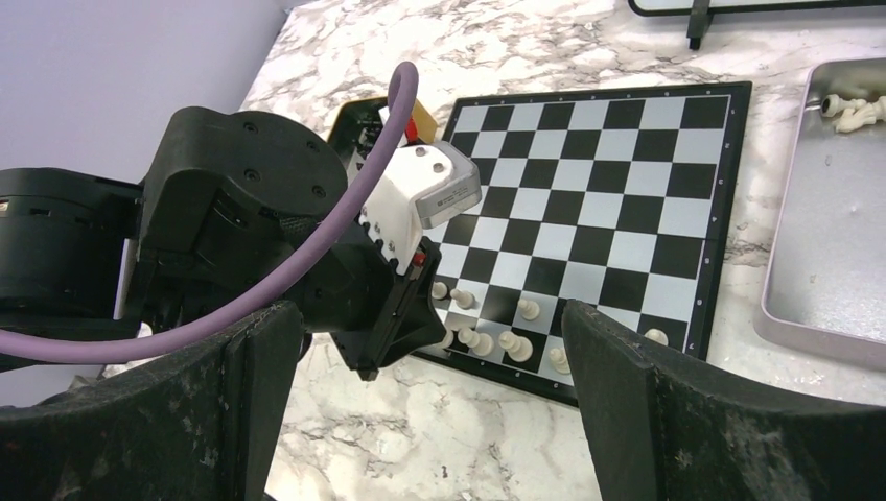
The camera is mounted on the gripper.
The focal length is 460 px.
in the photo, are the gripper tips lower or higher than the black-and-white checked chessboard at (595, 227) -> lower
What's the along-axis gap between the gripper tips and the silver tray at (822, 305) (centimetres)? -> ~8.0 cm
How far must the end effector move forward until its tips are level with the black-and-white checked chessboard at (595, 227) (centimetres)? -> ~17.5 cm
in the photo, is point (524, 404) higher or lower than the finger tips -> lower
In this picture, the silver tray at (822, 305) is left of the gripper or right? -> right
